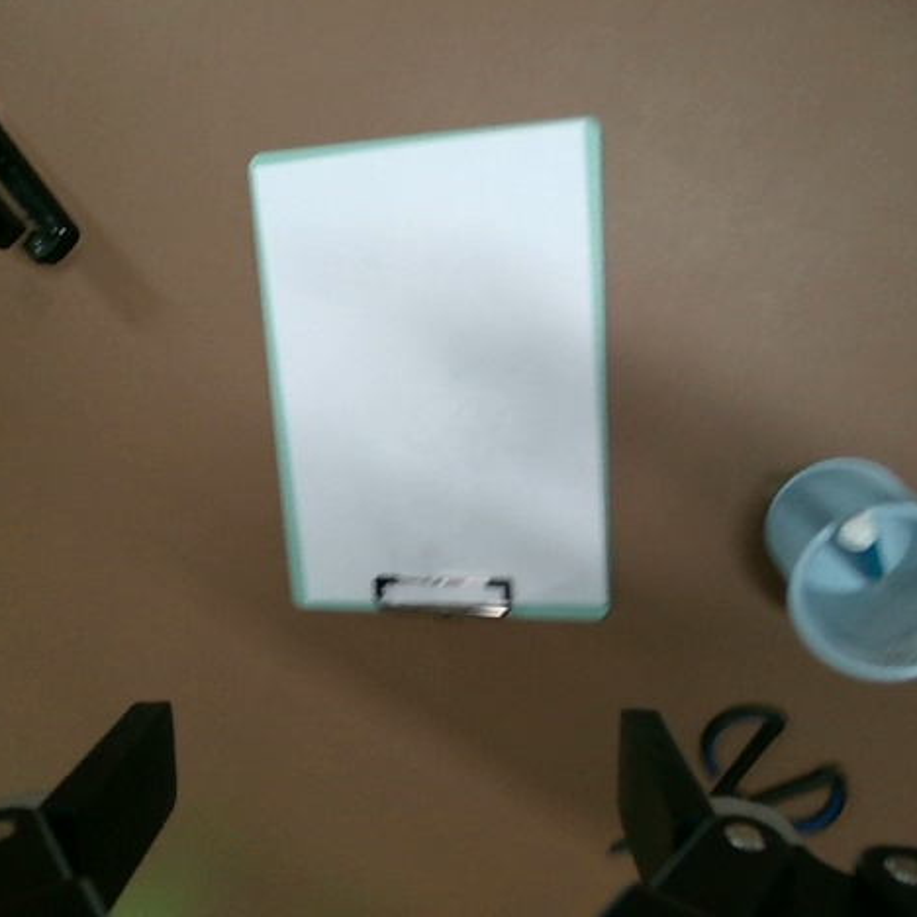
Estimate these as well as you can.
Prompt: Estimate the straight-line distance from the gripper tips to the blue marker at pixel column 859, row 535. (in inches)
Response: 10 inches

